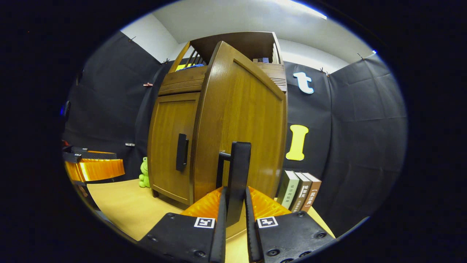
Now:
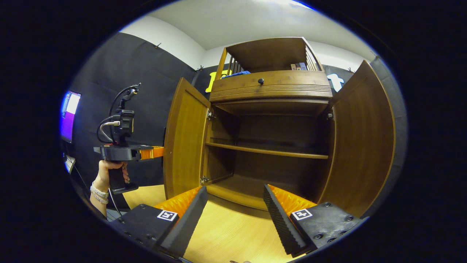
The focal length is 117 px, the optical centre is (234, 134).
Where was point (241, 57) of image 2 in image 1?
[204, 51]
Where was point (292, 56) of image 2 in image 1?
[258, 51]
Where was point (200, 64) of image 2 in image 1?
[167, 57]
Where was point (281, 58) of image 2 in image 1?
[245, 53]
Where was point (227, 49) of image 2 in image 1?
[191, 42]
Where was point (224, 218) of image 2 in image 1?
hidden
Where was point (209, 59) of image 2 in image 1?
[176, 52]
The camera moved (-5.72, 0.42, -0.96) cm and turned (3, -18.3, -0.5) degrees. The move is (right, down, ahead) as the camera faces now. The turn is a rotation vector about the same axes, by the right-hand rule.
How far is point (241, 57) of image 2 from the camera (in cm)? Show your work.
Same point in image 1: (204, 51)
Lens distortion: too large to triangulate
Estimated depth ≈ 78.3 cm
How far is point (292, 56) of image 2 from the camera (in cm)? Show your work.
Same point in image 1: (258, 51)
Lens distortion: too large to triangulate
Estimated depth ≈ 60.7 cm
